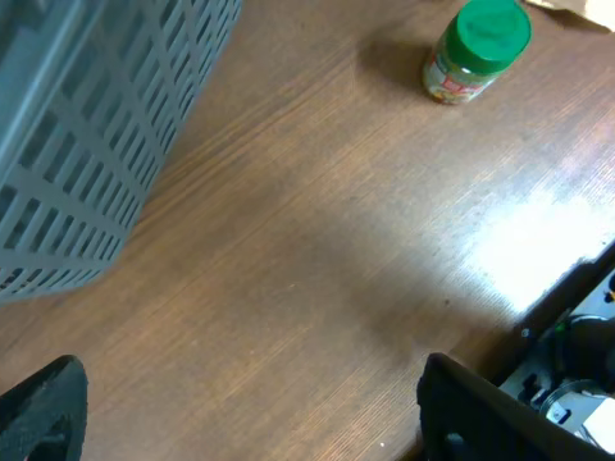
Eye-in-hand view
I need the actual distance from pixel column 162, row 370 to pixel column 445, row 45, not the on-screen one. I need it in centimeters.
about 39.9 cm
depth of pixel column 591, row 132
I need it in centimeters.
about 46.4 cm
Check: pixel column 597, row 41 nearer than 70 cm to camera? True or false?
true
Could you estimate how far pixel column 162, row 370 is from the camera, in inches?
about 14.8 in
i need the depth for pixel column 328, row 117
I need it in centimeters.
about 43.6 cm
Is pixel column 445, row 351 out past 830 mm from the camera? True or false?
false
